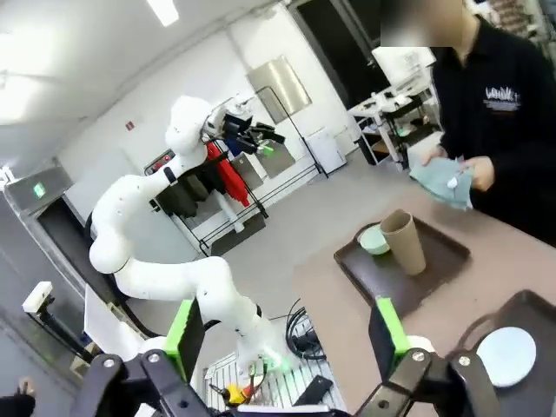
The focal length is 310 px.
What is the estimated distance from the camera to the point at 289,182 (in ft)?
13.997

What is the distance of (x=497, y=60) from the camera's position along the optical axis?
21.11 inches

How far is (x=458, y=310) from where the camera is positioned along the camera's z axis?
0.603 meters

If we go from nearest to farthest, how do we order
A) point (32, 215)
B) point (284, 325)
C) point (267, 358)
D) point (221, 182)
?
point (267, 358) → point (284, 325) → point (32, 215) → point (221, 182)

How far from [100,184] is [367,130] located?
3.412m

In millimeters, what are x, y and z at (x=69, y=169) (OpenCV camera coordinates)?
(-2848, -664, 3574)

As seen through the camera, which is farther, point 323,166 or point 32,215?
point 323,166

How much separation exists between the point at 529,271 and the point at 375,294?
408 mm

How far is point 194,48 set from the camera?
3.536 metres

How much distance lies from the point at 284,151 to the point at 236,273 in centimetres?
177.7

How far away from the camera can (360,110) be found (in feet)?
10.597

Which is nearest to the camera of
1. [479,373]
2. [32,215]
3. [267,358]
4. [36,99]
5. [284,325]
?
[479,373]

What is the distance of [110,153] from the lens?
143.57 inches

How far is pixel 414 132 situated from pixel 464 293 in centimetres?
248.4

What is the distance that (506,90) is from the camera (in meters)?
0.551

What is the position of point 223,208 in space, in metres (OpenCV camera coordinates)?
(-0.727, -0.130, 4.052)

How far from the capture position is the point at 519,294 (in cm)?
50.1

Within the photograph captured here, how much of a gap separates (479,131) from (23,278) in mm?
3415

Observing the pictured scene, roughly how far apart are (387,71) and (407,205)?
2283 mm

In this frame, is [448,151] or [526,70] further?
[448,151]

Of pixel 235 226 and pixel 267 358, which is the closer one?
pixel 267 358

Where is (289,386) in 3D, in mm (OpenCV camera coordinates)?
(30, 510, 872)

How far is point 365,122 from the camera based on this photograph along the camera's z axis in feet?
11.159
